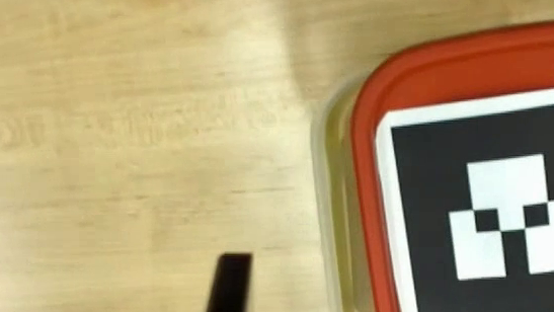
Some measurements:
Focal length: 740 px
Prompt: Now find how far pixel [339, 18] is from pixel [109, 75]. (Unit: centimetres)
Response: 12.0

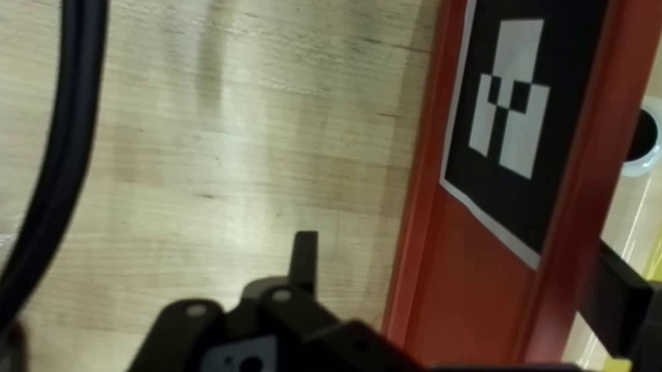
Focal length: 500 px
Prompt: Now find how far pixel [337, 203] is from the red lid @ [477, 305]. (Unit: centimetres)
Response: 9.3

